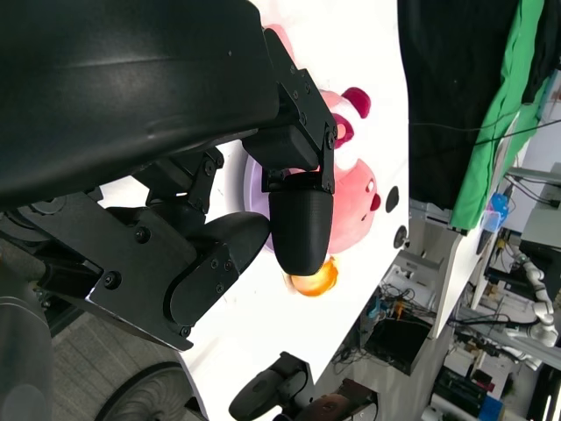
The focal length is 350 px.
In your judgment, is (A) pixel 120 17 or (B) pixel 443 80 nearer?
(A) pixel 120 17

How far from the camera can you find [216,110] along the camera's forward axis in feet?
0.244

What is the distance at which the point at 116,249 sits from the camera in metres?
0.082

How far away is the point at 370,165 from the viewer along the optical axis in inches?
23.46

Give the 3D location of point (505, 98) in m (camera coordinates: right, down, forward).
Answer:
(0.538, -0.274, 0.842)

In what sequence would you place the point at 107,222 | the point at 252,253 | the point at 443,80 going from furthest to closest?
the point at 443,80 > the point at 252,253 > the point at 107,222

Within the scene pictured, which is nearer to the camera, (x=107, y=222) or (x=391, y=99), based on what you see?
(x=107, y=222)

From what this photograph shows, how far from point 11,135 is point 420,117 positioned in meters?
0.955

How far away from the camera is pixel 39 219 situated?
0.213 feet

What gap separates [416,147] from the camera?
3.117ft

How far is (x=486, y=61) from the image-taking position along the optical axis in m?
0.769

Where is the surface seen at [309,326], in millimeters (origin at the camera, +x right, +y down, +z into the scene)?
(42, 201, 600)

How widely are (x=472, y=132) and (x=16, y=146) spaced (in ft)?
3.201

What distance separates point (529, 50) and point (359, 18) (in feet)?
2.218

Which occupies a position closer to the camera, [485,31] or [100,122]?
[100,122]

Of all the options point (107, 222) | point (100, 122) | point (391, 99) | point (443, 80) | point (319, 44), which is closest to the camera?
point (100, 122)

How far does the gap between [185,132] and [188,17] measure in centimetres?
2.3

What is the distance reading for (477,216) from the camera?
1014 mm

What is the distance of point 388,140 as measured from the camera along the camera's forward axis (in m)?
0.624

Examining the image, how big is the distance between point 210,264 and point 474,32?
0.869 meters

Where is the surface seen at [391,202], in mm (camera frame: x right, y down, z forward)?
(222, -17, 726)

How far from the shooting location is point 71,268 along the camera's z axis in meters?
0.079

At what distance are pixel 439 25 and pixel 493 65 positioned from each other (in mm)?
152
